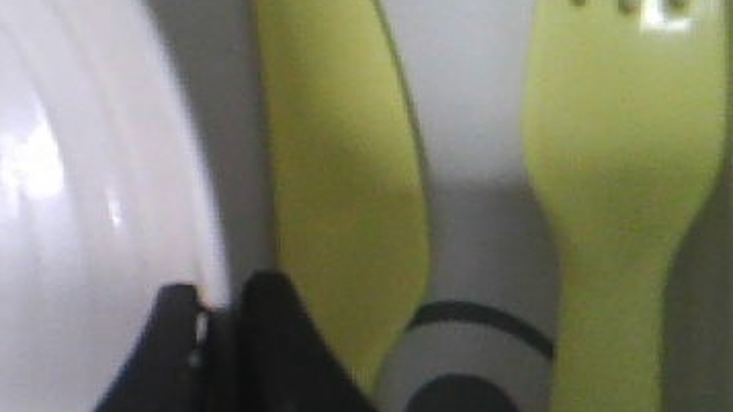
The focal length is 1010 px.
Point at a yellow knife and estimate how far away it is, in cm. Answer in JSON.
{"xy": [340, 124], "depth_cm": 15.0}
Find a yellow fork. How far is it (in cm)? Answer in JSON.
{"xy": [627, 72], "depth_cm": 13.4}
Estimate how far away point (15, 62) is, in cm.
14.2
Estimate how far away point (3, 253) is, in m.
0.146
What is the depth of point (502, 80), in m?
0.145
